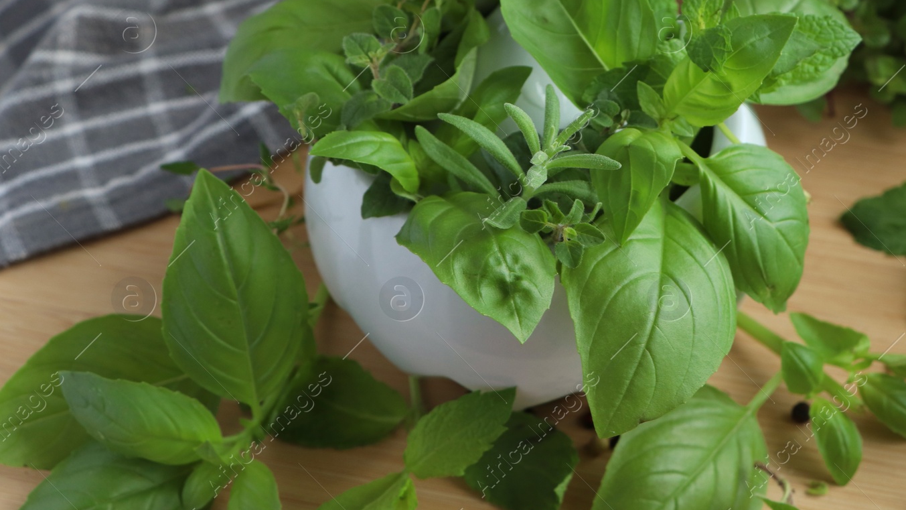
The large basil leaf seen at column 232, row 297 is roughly 0.037 meters across.
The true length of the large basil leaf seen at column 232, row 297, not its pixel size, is 0.061 meters.
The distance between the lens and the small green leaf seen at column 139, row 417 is 0.332 meters.
